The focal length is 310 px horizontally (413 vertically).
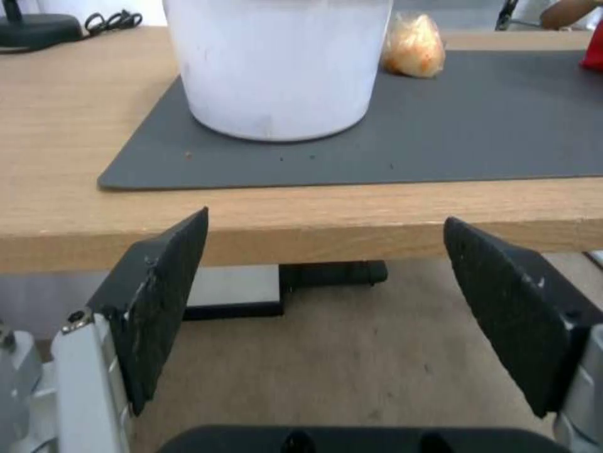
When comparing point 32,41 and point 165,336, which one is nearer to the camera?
point 165,336

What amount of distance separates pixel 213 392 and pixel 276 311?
1.026ft

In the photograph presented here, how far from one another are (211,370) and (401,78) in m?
0.882

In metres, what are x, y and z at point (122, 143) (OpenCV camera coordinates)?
(-0.162, -0.057, 0.274)

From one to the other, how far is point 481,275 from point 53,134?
35.4 cm

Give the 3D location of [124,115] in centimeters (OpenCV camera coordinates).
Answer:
(-18.6, -8.8, 31.9)

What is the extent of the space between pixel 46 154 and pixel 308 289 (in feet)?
3.484

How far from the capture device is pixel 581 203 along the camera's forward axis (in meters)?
0.218

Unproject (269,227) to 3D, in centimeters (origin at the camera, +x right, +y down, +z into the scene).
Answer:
(-2.0, 0.0, 19.4)

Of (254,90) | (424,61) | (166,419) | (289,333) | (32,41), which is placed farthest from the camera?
(289,333)

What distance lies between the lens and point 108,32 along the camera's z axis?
0.638m

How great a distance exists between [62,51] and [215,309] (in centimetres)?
78.2

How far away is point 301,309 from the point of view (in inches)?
46.70

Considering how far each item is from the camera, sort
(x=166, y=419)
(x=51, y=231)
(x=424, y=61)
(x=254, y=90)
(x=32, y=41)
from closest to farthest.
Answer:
(x=51, y=231)
(x=254, y=90)
(x=424, y=61)
(x=32, y=41)
(x=166, y=419)

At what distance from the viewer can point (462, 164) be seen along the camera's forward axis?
0.251 metres

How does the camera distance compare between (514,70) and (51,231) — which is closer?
(51,231)

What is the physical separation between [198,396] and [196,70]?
87.2 cm

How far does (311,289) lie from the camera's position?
1261mm

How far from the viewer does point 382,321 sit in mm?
1152

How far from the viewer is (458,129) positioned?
30.0 centimetres

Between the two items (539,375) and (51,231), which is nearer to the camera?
(539,375)

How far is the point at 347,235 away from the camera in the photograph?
19.8cm

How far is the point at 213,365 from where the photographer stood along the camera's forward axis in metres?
1.014
